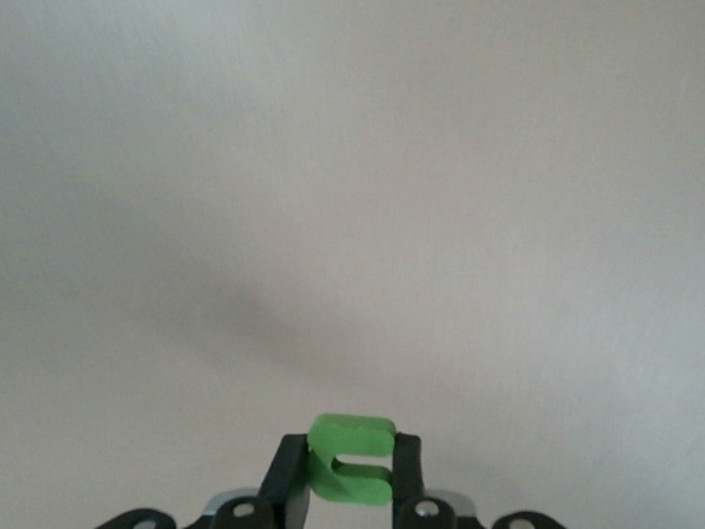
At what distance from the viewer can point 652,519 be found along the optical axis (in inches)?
9.28

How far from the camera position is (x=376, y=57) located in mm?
226

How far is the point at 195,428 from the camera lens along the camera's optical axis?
0.786 feet

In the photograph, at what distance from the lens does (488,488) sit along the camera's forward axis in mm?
237

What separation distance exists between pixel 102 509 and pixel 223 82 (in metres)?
0.190

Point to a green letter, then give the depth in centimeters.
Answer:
(349, 436), 14.8 centimeters

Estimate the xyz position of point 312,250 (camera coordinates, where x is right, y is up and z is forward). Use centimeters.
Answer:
(-1.6, 0.5, 23.3)

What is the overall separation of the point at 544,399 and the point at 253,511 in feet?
0.513

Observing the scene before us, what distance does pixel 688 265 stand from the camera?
0.746 ft

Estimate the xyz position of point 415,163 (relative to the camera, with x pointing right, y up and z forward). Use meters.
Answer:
(0.026, 0.041, 0.229)

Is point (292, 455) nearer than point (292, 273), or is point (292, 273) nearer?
point (292, 455)

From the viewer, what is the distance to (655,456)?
0.234 m

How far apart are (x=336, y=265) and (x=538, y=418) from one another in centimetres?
10.9

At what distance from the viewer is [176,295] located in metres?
0.236

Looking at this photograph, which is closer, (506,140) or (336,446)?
(336,446)

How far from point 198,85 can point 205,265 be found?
0.073m

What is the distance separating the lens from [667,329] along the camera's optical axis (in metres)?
0.230
